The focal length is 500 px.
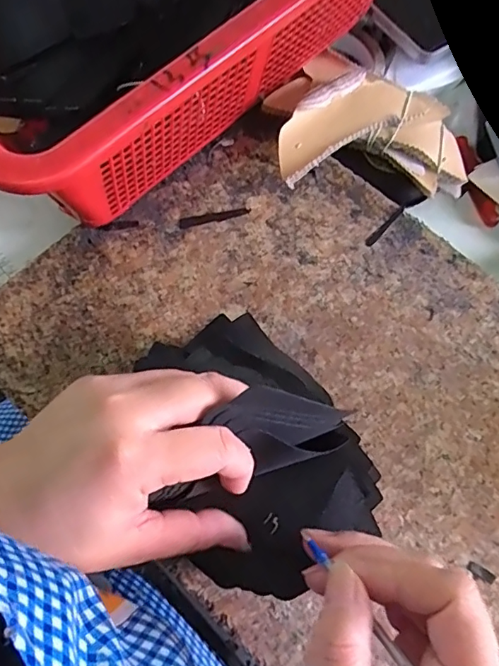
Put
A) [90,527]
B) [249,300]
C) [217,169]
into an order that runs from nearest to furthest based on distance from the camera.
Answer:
[90,527]
[249,300]
[217,169]

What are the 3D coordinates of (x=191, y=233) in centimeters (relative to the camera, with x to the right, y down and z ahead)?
(-4.3, -7.4, 37.1)

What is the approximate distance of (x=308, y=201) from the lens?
38.4cm

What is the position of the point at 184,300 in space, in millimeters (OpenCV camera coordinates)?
(-46, -23, 354)

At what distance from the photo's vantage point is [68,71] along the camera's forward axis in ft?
1.25

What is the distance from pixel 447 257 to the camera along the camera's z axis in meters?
0.37

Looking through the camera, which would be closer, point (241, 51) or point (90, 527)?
point (90, 527)

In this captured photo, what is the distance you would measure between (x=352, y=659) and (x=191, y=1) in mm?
448

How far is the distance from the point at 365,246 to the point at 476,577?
0.747ft

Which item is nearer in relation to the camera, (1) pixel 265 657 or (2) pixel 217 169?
(1) pixel 265 657

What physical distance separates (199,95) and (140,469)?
24.0 centimetres

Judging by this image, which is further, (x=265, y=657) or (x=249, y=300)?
(x=249, y=300)

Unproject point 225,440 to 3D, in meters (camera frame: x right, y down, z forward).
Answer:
(-0.010, 0.046, 0.214)

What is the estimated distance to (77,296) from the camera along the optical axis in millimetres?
352

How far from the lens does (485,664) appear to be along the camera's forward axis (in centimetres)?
16.3

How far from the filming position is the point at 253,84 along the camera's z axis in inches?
14.41

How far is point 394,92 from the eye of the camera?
39.0cm

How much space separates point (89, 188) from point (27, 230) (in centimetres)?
13.5

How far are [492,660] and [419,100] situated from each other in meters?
0.38

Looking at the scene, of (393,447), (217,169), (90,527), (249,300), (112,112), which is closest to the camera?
(90,527)

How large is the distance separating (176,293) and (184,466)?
17.5cm

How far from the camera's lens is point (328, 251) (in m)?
0.37

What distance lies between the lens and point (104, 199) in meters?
0.33
